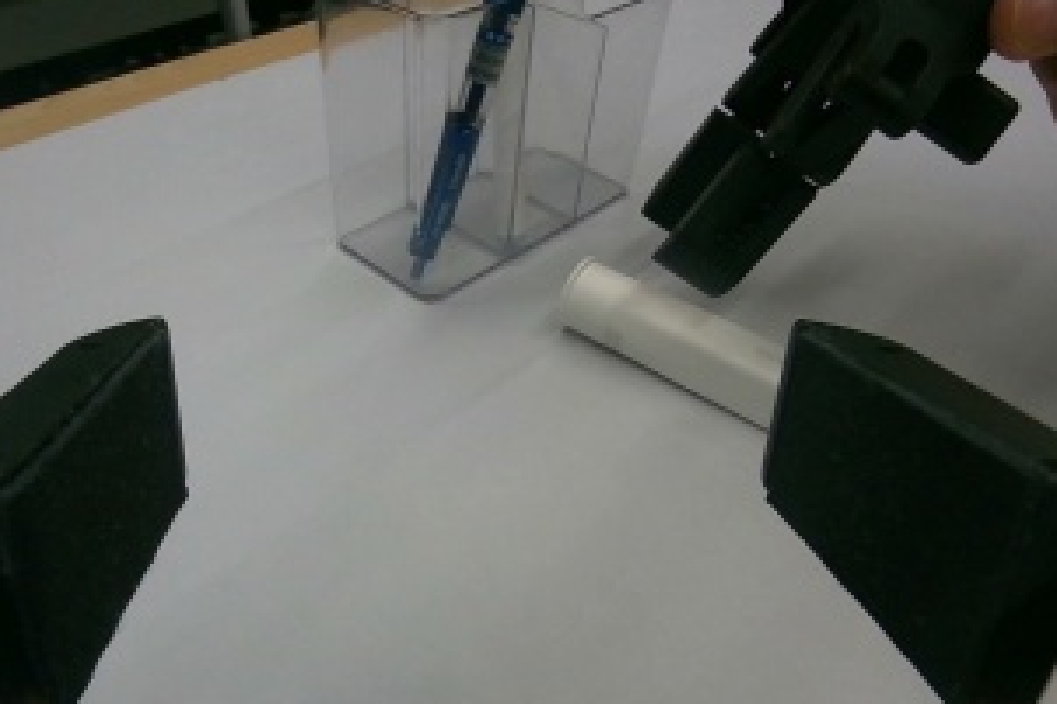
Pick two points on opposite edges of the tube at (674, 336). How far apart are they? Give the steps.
Real size ≈ 2.5 cm
Endpoints: (658, 371), (691, 302)
Size in the image = √((691 - 658)² + (371 - 302)²) = 76 px
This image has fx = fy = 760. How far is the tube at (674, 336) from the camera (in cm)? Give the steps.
Depth = focal length × real size / size in the image = 760 × 2.5 / 76 = 25.0 cm
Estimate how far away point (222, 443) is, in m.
0.237
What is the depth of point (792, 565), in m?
0.204
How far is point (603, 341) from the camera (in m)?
0.260
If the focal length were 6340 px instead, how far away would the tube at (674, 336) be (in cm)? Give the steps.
Depth = focal length × real size / size in the image = 6340 × 2.5 / 76 = 208.6 cm
